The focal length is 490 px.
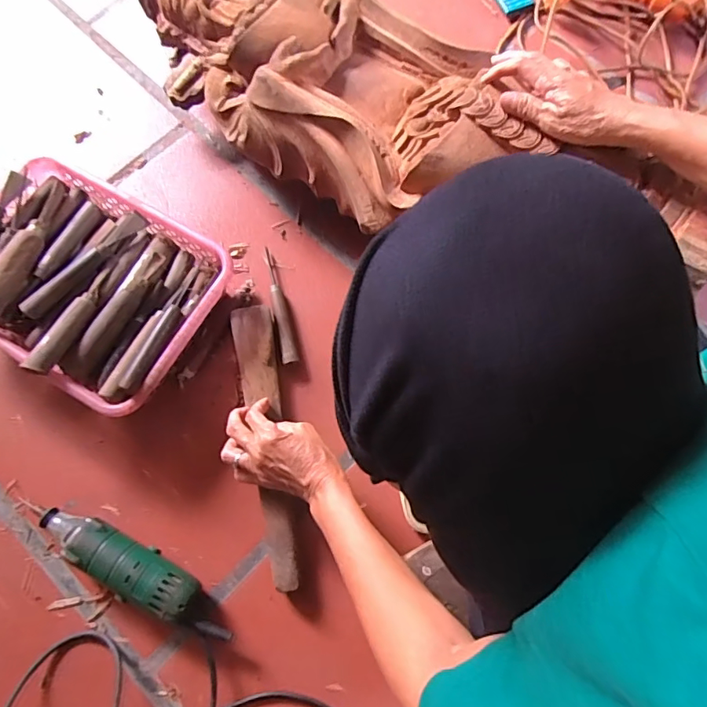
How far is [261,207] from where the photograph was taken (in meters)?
0.700

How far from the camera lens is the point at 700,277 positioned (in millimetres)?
443

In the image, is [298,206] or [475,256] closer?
[475,256]

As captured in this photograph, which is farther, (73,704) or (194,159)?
(194,159)

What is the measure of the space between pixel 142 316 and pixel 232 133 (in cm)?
26.3

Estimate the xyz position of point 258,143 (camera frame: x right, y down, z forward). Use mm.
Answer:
(-118, -261, 614)

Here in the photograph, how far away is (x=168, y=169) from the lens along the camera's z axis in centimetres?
71.0

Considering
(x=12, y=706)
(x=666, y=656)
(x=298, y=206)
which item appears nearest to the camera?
(x=666, y=656)

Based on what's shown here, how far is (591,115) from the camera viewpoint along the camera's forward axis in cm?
46.0

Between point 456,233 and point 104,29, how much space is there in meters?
0.916

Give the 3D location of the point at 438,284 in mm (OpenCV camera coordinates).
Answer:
(23, -19, 136)

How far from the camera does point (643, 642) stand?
11.5 centimetres

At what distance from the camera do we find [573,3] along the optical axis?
0.794 m

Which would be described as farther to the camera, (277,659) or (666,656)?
(277,659)

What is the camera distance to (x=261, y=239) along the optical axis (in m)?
0.687

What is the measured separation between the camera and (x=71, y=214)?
0.623 meters

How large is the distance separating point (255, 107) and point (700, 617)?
62.5 cm

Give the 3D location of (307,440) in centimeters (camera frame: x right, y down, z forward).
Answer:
(-4.8, 9.1, 51.8)

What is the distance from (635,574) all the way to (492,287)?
3.27 inches

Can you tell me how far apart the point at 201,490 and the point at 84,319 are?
0.792 feet

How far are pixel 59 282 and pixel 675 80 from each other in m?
0.932

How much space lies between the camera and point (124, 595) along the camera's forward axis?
526 millimetres

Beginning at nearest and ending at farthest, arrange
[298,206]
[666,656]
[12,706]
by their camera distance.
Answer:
1. [666,656]
2. [12,706]
3. [298,206]
